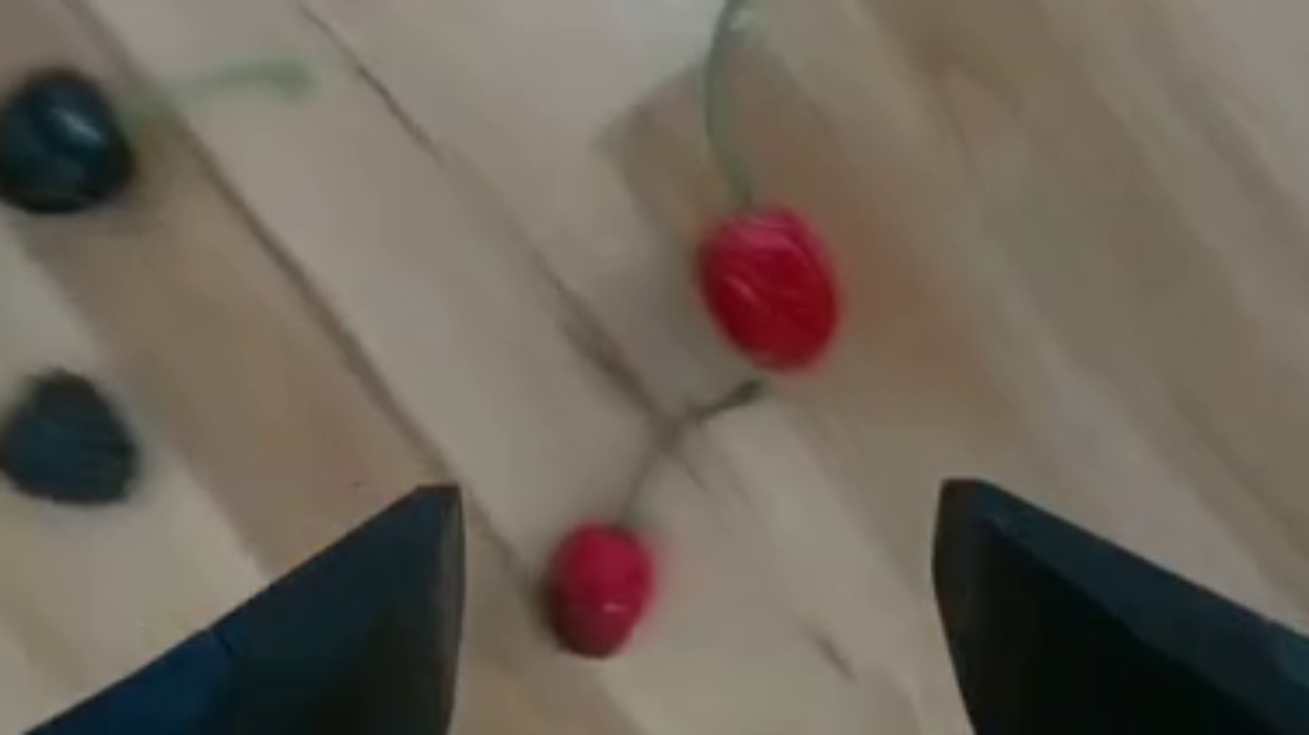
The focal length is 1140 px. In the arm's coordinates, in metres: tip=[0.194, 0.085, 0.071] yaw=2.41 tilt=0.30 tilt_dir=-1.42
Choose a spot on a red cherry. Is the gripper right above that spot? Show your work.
Red cherry: pixel (768, 281)
Spot straight below the gripper: (780, 376)
Error right in the image ~ -0.002 m
Error up in the image ~ 0.016 m
Image right, in the arm's axes = (cos(yaw), sin(yaw)) = (cos(2.41), sin(2.41)) = (-0.744, 0.668)
Image up, in the arm's axes = (-sin(yaw), cos(yaw)) = (-0.668, -0.744)
Move = error right * image right + error up * image up = -0.002 * (-0.744, 0.668) + 0.016 * (-0.668, -0.744) = (-0.009, -0.013) m
Goal = tip + move = (0.194, 0.085) + (-0.009, -0.013) = (0.185, 0.072) m
Length of the move = sqrt((-0.009)**2 + (-0.013)**2) = 0.016 m
Lined up (within 0.02 m)? 0.016 < 0.02, so yes
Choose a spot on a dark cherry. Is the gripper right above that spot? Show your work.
Dark cherry: pixel (50, 141)
Spot straight below the gripper: (780, 376)
Error right in the image ~ -0.121 m
Error up in the image ~ 0.037 m
Image right, in the arm's axes = (cos(yaw), sin(yaw)) = (cos(2.41), sin(2.41)) = (-0.744, 0.668)
Image up, in the arm's axes = (-sin(yaw), cos(yaw)) = (-0.668, -0.744)
Move = error right * image right + error up * image up = -0.121 * (-0.744, 0.668) + 0.037 * (-0.668, -0.744) = (0.065, -0.108) m
Goal = tip + move = (0.194, 0.085) + (0.065, -0.108) = (0.259, -0.023) m
Length of the move = sqrt(0.065**2 + (-0.108)**2) = 0.126 m
Lined up (within 0.02 m)? 0.126 >= 0.02, so no
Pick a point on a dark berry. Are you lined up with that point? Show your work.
Dark berry: pixel (61, 442)
Spot straight below the gripper: (780, 376)
Error right in the image ~ -0.123 m
Error up in the image ~ -0.015 m
Image right, in the arm's axes = (cos(yaw), sin(yaw)) = (cos(2.41), sin(2.41)) = (-0.744, 0.668)
Image up, in the arm's axes = (-sin(yaw), cos(yaw)) = (-0.668, -0.744)
Move = error right * image right + error up * image up = -0.123 * (-0.744, 0.668) + (-0.015) * (-0.668, -0.744) = (0.102, -0.071) m
Goal = tip + move = (0.194, 0.085) + (0.102, -0.071) = (0.296, 0.014) m
Length of the move = sqrt(0.102**2 + (-0.071)**2) = 0.124 m
Lined up (within 0.02 m)? 0.124 >= 0.02, so no
